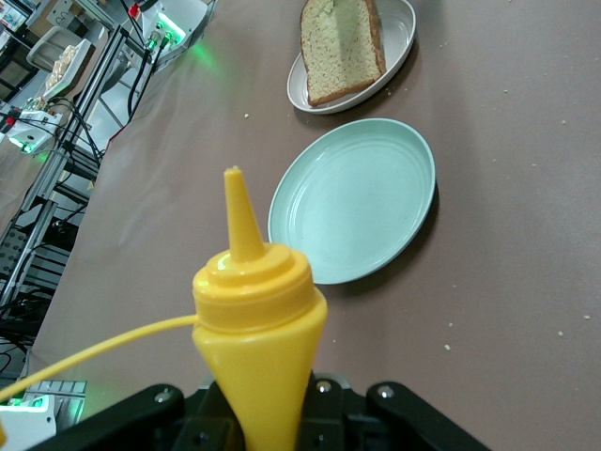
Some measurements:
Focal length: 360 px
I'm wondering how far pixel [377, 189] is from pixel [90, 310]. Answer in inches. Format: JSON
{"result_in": 22.1}
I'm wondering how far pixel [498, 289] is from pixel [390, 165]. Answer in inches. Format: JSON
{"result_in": 6.7}
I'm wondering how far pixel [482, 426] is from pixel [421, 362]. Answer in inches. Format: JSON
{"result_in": 2.3}
